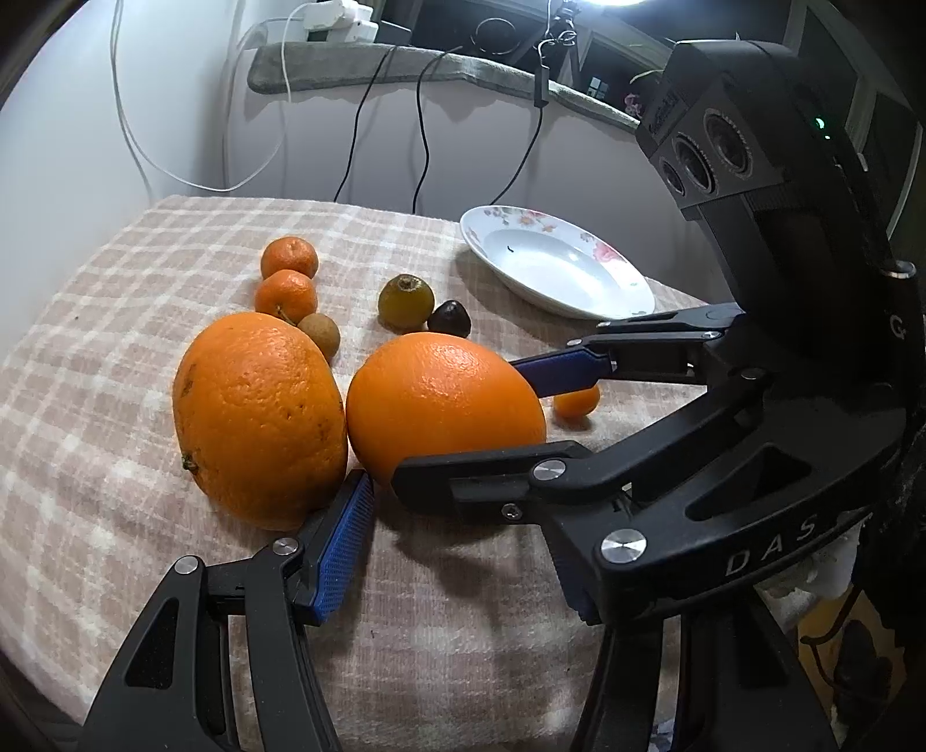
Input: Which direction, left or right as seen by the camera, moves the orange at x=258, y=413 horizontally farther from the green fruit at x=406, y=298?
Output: Left.
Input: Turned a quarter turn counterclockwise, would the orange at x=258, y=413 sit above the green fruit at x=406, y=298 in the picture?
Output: No.
